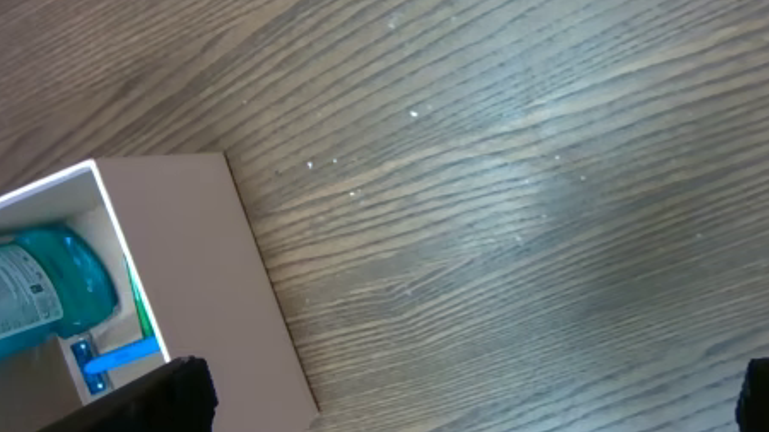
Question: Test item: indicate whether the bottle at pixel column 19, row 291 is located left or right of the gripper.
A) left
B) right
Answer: A

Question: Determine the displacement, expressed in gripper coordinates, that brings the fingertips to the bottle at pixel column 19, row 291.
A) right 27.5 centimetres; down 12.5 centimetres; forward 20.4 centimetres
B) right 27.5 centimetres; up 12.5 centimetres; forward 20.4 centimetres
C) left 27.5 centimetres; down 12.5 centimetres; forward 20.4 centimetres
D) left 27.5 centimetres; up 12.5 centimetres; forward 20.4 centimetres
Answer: C

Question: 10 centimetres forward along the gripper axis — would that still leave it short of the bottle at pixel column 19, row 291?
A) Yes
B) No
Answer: A

